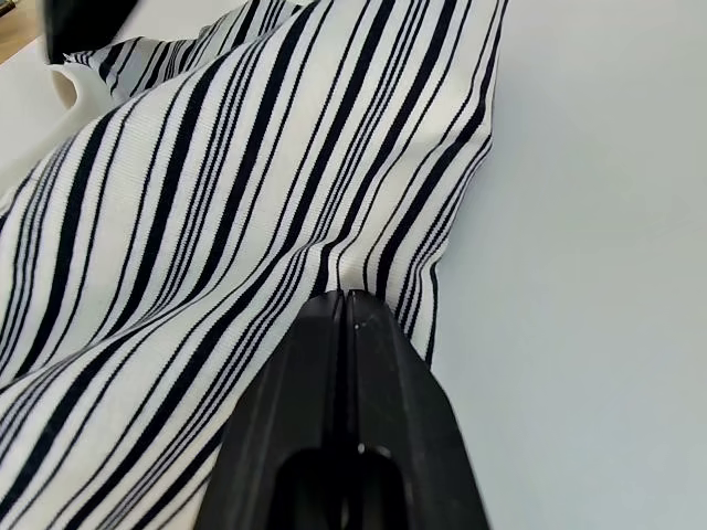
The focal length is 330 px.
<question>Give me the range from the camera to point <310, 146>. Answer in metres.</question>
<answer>0.118 m</answer>
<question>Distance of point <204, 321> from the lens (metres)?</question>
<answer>0.099 m</answer>
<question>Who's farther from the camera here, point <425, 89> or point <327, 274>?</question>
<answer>point <425, 89></answer>
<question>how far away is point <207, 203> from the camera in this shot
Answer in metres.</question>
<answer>0.115 m</answer>
